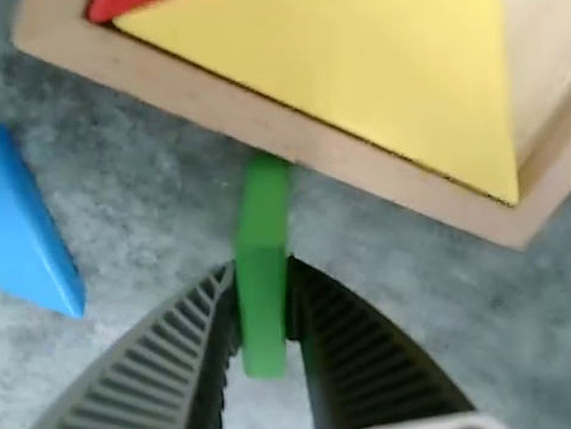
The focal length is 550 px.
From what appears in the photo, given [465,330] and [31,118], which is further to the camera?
[465,330]

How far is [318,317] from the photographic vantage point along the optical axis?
0.10 metres

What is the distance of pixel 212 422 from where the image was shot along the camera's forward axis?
0.311 feet

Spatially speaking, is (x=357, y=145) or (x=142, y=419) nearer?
(x=142, y=419)

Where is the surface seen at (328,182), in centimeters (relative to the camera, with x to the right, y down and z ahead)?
(0.9, -0.7, 11.8)

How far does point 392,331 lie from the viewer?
0.10m

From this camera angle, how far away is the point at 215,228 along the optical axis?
125 millimetres

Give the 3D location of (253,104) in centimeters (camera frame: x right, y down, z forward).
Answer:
(-0.6, -2.0, 9.9)

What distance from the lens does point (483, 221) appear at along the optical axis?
0.12 metres

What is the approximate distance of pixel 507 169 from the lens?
116 mm

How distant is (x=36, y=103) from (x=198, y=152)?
0.03 metres

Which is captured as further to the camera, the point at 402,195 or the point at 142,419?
the point at 402,195

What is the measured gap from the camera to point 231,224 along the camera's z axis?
0.411 ft

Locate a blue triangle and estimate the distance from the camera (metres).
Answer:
(3, 224), 0.111 metres

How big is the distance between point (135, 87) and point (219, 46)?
0.055ft

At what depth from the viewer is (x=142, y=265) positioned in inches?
5.07

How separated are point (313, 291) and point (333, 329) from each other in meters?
0.01
